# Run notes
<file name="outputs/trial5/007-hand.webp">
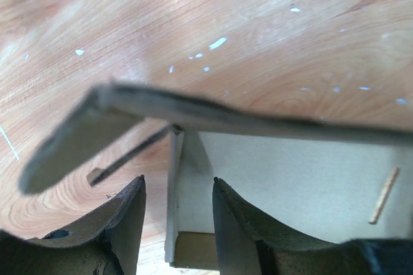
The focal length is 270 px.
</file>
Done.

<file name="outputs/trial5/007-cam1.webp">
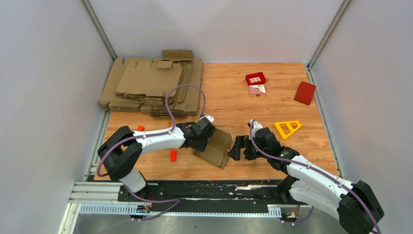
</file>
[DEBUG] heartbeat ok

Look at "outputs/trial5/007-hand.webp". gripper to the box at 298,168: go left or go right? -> Right.
